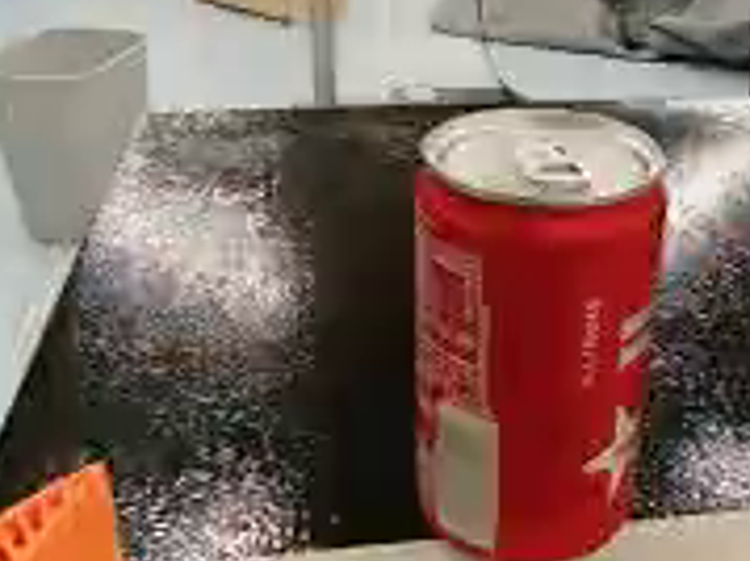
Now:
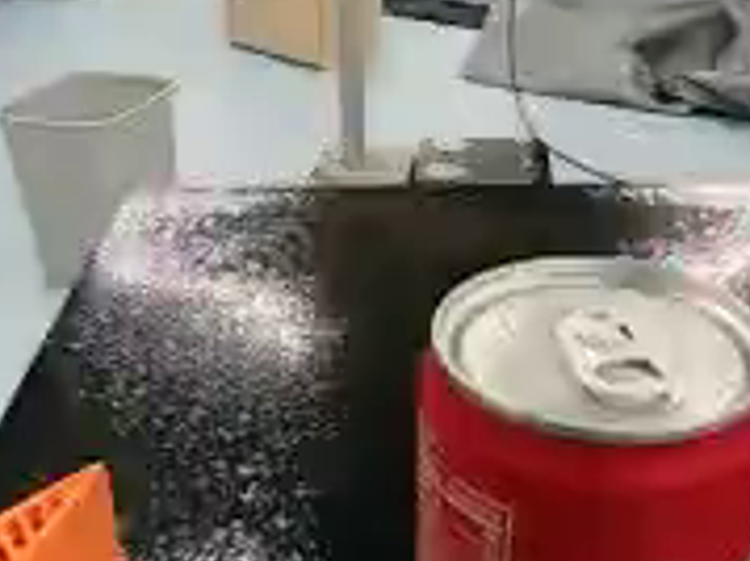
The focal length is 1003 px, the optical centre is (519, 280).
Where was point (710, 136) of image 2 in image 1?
[673, 78]
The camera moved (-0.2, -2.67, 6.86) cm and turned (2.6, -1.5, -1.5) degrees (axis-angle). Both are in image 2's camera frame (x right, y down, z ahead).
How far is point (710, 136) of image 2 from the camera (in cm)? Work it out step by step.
Match in image 1: (673, 78)
Lens distortion: small
Without the rotation = (673, 78) rotated by (-2.6, 1.5, 1.5) degrees = (703, 129)
Shift in x = 703 − 710 = -7 px, too small to triangulate
Estimated depth ≈ 306.9 cm
